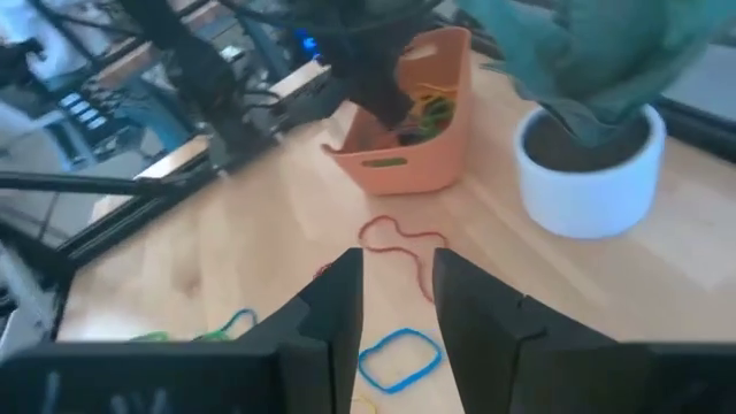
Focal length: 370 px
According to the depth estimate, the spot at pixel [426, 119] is 45.2 cm from the camera.
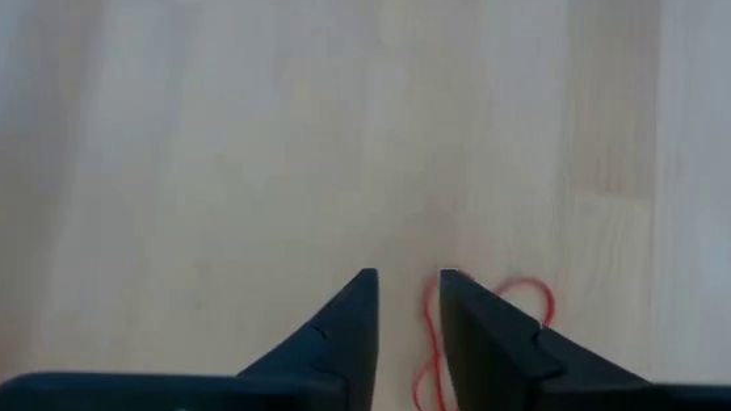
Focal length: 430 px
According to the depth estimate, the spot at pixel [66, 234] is 20.0 cm from the camera.
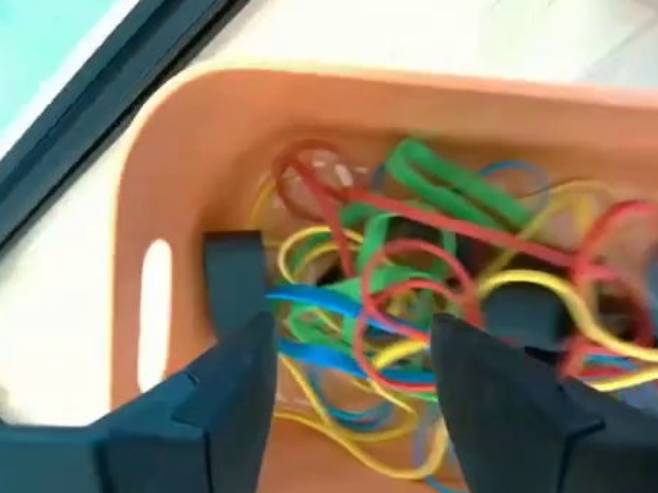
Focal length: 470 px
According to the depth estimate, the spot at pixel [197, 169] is 14.0 cm from the camera.
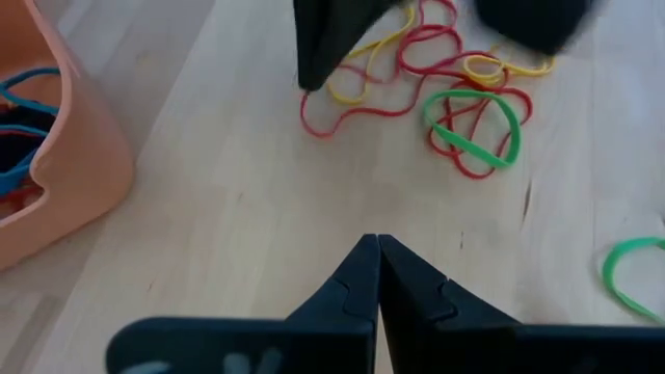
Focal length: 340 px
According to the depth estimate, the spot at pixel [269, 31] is 23.8 cm from the camera.
